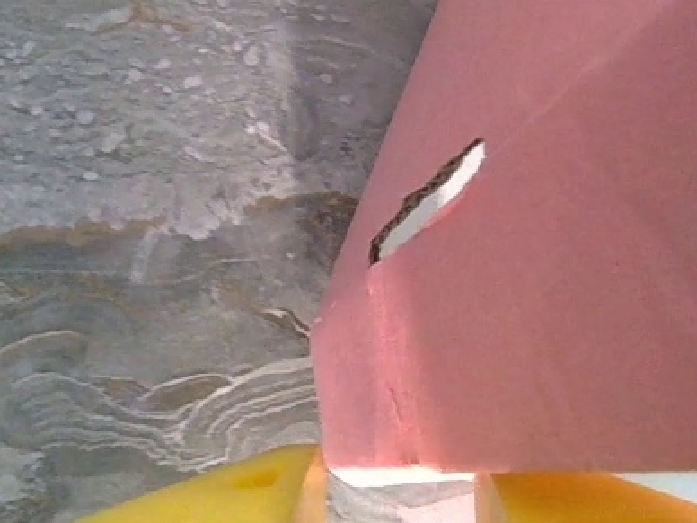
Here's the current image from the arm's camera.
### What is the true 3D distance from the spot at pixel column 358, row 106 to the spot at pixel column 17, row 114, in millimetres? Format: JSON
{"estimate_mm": 75}

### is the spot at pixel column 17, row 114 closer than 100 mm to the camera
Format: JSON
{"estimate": false}

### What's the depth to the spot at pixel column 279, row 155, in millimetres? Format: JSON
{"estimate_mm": 163}

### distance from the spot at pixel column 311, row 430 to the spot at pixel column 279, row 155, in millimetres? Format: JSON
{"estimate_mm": 61}

